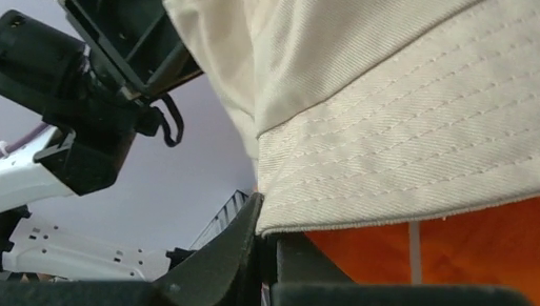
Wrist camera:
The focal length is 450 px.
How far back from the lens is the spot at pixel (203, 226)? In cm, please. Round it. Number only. 98
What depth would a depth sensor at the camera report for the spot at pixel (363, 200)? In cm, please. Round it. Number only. 11
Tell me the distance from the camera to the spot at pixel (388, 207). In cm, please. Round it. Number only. 11
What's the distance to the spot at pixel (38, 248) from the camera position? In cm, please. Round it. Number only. 56
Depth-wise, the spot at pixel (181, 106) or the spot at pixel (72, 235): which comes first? spot at pixel (72, 235)
